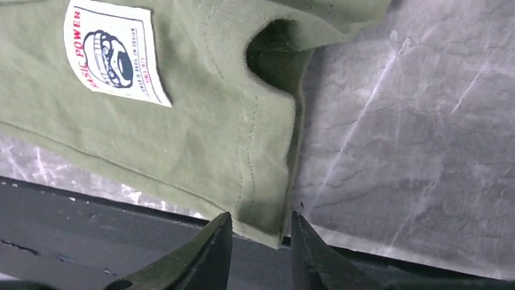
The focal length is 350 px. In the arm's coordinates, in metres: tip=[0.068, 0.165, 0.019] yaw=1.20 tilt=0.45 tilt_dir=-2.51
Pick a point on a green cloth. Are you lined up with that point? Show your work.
Green cloth: pixel (239, 29)
Where the gripper would land: (266, 211)
Gap right in the picture: about -0.002 m
Gap up in the picture: about 0.079 m
Picture right, in the arm's axes = (cos(yaw), sin(yaw)) = (cos(1.20), sin(1.20)) = (0.362, 0.932)
Picture up, in the arm's axes = (-sin(yaw), cos(yaw)) = (-0.932, 0.362)
Move = gap right * picture right + gap up * picture up = -0.002 * (0.362, 0.932) + 0.079 * (-0.932, 0.362) = (-0.074, 0.027) m
New position = tip + move = (0.068, 0.165) + (-0.074, 0.027) = (-0.006, 0.192) m
Length of the move = sqrt((-0.074)^2 + 0.027^2) = 0.079 m
Lined up (within 0.02 m)? 0.079 >= 0.02, so no
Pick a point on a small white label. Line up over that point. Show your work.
Small white label: pixel (108, 37)
Where the gripper would land: (266, 211)
Gap right in the picture: about -0.059 m
Gap up in the picture: about 0.070 m
Picture right, in the arm's axes = (cos(yaw), sin(yaw)) = (cos(1.20), sin(1.20)) = (0.362, 0.932)
Picture up, in the arm's axes = (-sin(yaw), cos(yaw)) = (-0.932, 0.362)
Move = gap right * picture right + gap up * picture up = -0.059 * (0.362, 0.932) + 0.070 * (-0.932, 0.362) = (-0.087, -0.030) m
New position = tip + move = (0.068, 0.165) + (-0.087, -0.030) = (-0.019, 0.135) m
Length of the move = sqrt((-0.087)^2 + (-0.030)^2) = 0.092 m
Lined up to begin with (within 0.02 m)? 0.092 >= 0.02, so no
